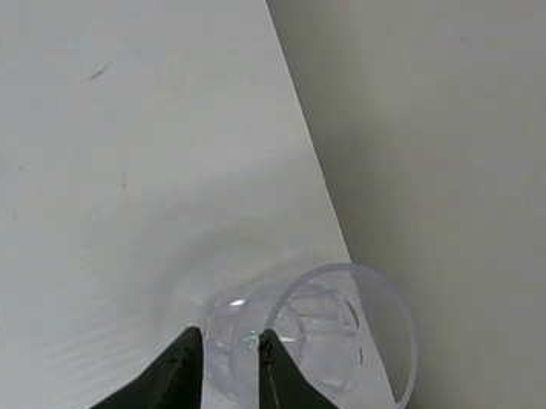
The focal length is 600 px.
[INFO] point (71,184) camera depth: 29.5 centimetres
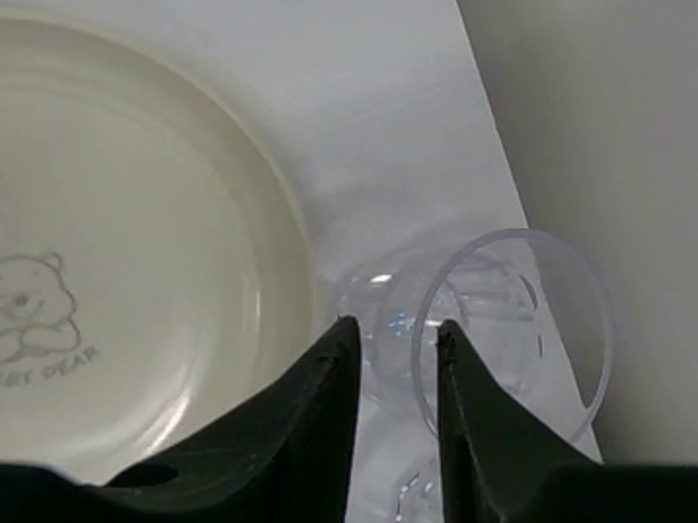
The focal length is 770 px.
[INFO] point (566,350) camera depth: 37.4 centimetres
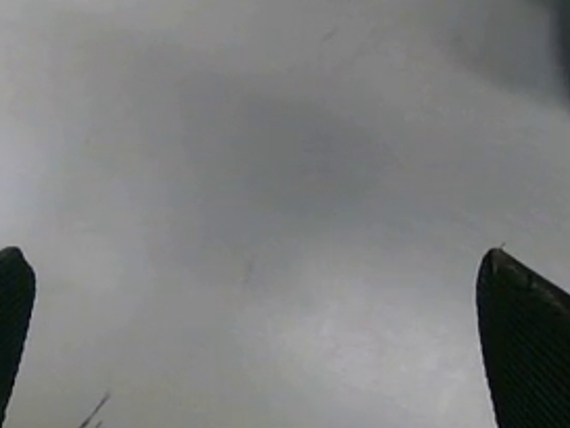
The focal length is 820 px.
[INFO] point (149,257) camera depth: 33.7 centimetres
